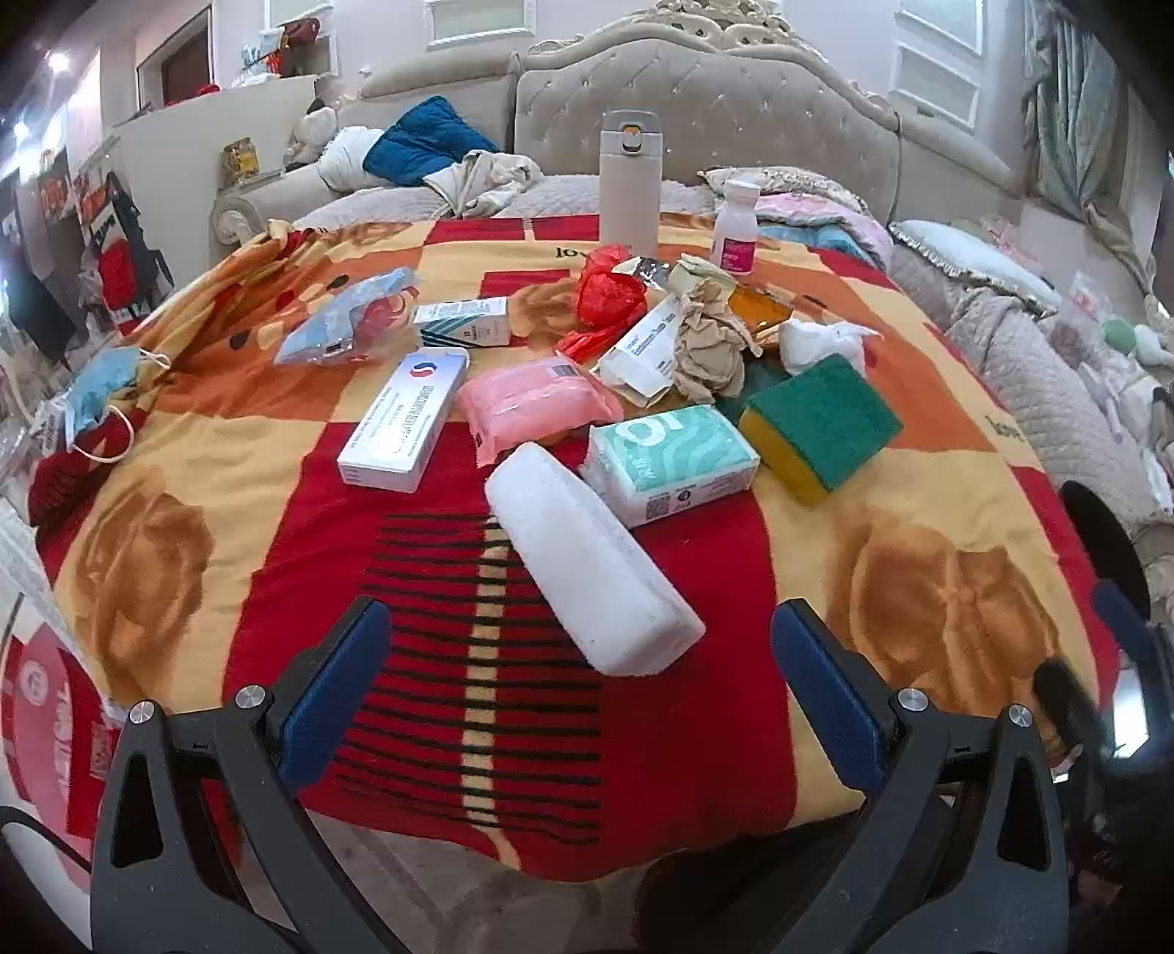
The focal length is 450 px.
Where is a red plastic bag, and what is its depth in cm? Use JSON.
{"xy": [606, 301], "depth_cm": 31.7}
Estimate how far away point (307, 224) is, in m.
1.098
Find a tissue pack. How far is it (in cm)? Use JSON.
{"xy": [672, 463], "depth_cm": 20.8}
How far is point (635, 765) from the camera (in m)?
0.142
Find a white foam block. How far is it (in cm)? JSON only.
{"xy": [588, 566], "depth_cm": 14.2}
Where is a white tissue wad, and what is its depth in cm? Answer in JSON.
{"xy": [819, 342], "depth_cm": 27.4}
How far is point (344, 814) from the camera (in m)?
0.126
